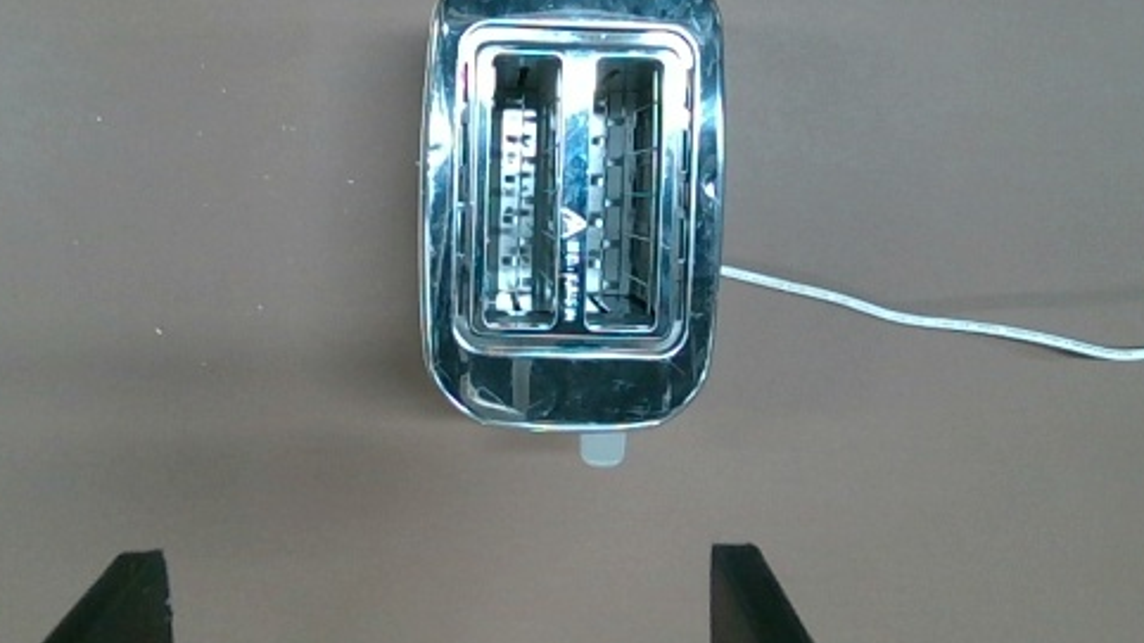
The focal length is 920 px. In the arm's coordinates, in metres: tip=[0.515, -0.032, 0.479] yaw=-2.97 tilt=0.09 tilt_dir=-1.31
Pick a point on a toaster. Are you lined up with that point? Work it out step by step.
Toaster: at (573, 214)
Spot straight below the gripper: (480, 332)
Error right in the image: about 0.049 m
Error up in the image: about 0.059 m
Image right, in the arm's axes = (cos(yaw), sin(yaw)) = (cos(-2.97), sin(-2.97)) = (-0.985, -0.171)
Image up, in the arm's axes = (-sin(yaw), cos(yaw)) = (0.171, -0.985)
Move = error right * image right + error up * image up = 0.049 * (-0.985, -0.171) + 0.059 * (0.171, -0.985) = (-0.038, -0.066) m
Goal = tip + move = (0.515, -0.032) + (-0.038, -0.066) = (0.477, -0.098) m
Length of the move = sqrt((-0.038)^2 + (-0.066)^2) = 0.076 m
Lined up (within 0.02 m)? 0.076 >= 0.02, so no
